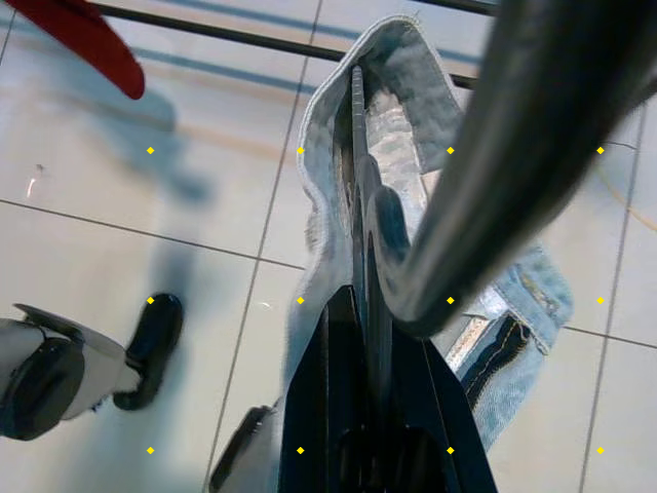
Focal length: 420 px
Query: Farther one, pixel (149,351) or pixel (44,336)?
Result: Pixel (149,351).
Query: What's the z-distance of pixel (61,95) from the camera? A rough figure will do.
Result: About 30 inches.
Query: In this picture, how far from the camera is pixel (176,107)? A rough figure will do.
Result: About 28 inches.
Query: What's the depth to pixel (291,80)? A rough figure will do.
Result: About 27 inches.
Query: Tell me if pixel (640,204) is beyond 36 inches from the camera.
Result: No.
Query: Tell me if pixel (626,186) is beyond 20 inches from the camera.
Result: Yes.
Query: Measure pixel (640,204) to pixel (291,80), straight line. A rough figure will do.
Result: About 25 inches.
